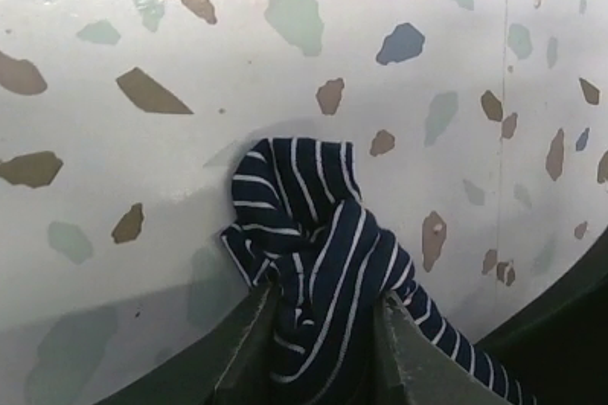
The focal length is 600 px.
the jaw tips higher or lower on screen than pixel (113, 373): Higher.
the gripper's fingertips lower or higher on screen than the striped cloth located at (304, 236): Lower.
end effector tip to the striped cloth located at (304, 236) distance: 2 centimetres.
